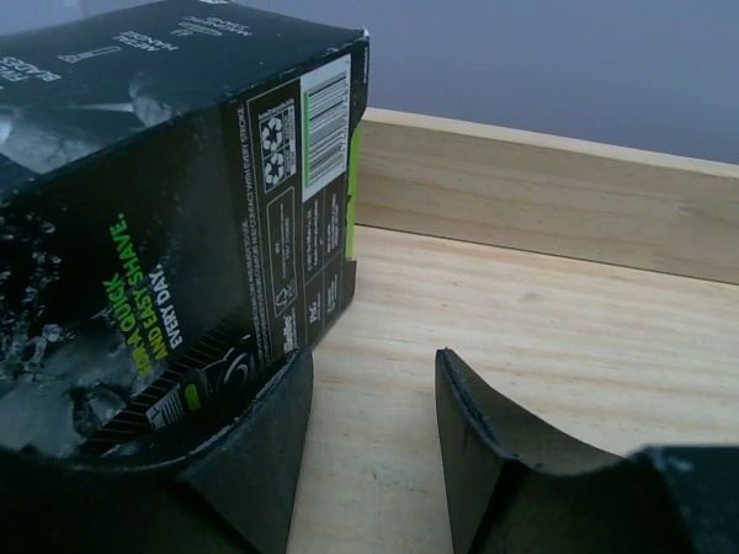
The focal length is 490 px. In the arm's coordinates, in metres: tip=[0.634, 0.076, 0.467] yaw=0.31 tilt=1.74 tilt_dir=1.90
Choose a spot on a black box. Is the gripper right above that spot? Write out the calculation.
Black box: pixel (179, 138)
Spot straight below the gripper: (370, 394)
Offset right in the image ≈ -0.039 m
Offset up in the image ≈ -0.023 m (measured parallel to the ground, though from here the point appears above the landing spot)
Image right, in the arm's axes = (cos(yaw), sin(yaw)) = (cos(0.31), sin(0.31)) = (0.952, 0.305)
Image up, in the arm's axes = (-sin(yaw), cos(yaw)) = (-0.305, 0.952)
Move = offset right · image right + offset up · image up = -0.039 · (0.952, 0.305) + (-0.023) · (-0.305, 0.952) = (-0.030, -0.034) m
New position = tip + move = (0.634, 0.076) + (-0.030, -0.034) = (0.604, 0.042) m
Distance to move = √((-0.030)² + (-0.034)²) = 0.045 m
Lined up (within 0.02 m)? 0.045 ≥ 0.02, so no
